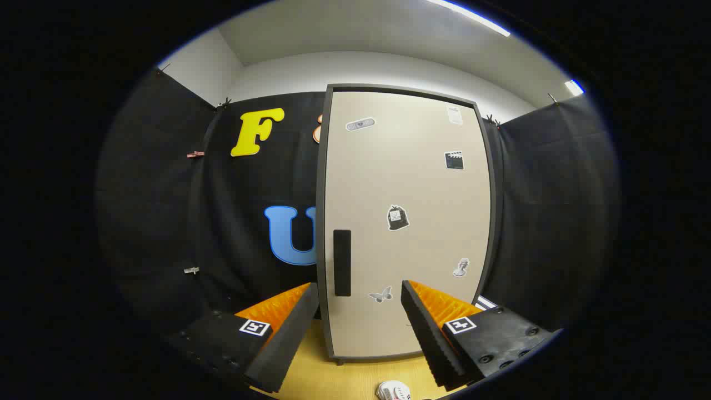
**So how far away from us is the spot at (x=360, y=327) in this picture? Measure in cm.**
Estimated at 33 cm.

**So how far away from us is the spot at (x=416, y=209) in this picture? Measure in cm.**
Estimated at 33 cm.

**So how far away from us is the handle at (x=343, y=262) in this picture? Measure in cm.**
Estimated at 33 cm.

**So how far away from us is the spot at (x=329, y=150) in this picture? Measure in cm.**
Estimated at 33 cm.

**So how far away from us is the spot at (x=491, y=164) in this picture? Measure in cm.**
Estimated at 33 cm.

